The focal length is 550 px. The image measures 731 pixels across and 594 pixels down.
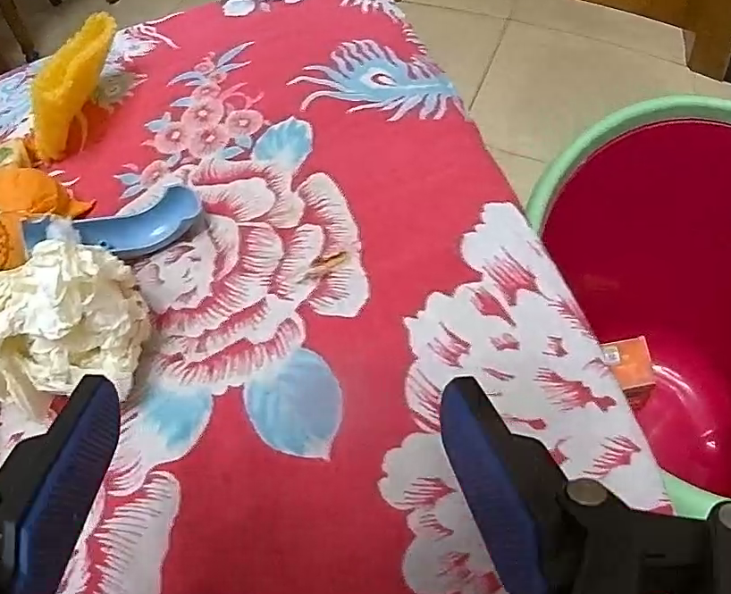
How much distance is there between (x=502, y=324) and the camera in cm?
19.2

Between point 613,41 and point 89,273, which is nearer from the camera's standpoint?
point 89,273

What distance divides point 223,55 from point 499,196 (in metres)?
0.19

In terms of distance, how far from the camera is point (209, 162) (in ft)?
0.82

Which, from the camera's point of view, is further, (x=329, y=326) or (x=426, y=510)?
(x=329, y=326)

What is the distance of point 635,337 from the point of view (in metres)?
0.42

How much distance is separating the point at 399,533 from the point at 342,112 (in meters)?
0.20

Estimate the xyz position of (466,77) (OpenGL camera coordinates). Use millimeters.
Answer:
(237, 480, -1144)

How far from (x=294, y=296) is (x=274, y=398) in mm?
41

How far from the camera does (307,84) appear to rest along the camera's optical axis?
0.28 meters

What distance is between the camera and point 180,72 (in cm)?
29.7

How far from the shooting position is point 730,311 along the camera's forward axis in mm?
364

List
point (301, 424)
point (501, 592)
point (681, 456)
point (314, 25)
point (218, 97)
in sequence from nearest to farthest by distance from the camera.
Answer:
1. point (501, 592)
2. point (301, 424)
3. point (218, 97)
4. point (314, 25)
5. point (681, 456)

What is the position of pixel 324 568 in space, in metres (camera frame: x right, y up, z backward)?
(-0.010, -0.082, -0.151)

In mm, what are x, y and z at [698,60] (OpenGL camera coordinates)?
(842, 540, -1079)

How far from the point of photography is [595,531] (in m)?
0.07

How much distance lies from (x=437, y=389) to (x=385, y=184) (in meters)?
0.10

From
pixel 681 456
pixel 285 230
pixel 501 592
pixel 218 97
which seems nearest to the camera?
pixel 501 592

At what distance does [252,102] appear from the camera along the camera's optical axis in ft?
0.89

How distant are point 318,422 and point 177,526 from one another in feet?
0.19

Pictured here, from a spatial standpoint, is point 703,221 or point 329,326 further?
point 703,221

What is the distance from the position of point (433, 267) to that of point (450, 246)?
0.039 feet

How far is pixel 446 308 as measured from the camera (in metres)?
0.20
